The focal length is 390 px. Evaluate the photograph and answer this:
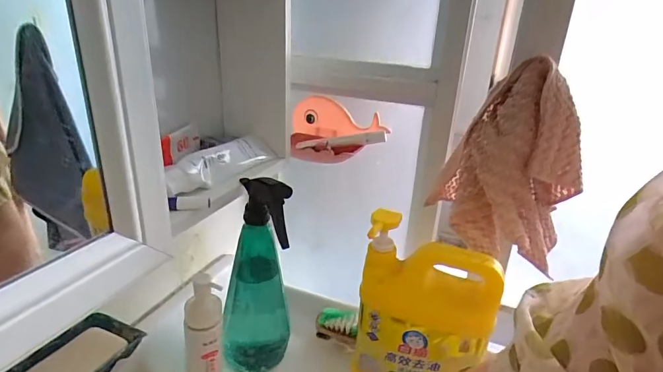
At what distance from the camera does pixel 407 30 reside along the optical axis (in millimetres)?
571

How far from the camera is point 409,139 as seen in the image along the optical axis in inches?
23.59

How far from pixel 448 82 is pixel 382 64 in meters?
0.107

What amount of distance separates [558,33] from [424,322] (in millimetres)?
354

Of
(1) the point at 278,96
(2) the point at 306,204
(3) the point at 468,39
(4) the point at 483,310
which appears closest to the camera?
(4) the point at 483,310

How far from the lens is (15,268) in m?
0.487

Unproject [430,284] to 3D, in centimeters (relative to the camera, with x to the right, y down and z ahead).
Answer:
(10.4, 10.4, 41.4)

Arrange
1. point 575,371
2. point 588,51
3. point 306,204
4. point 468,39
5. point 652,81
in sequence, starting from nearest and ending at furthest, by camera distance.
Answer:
point 575,371 → point 468,39 → point 306,204 → point 588,51 → point 652,81

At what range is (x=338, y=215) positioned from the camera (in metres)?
0.662

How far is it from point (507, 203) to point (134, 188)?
0.376 meters

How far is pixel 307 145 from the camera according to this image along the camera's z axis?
0.613 metres

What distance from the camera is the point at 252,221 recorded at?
0.468 meters

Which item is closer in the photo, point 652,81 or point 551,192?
point 551,192

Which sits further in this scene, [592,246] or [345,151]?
[592,246]

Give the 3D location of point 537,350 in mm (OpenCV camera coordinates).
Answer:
(125, 100, 239)

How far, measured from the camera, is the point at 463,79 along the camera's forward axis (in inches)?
20.65

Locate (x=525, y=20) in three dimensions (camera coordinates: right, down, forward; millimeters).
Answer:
(216, -185, 438)

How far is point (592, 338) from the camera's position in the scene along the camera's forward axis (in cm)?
22.6

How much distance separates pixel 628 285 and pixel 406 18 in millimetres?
438

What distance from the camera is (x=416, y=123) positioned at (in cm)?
58.2

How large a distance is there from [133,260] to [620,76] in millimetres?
1054

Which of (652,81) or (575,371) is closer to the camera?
(575,371)

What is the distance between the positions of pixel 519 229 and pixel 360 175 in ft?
0.819
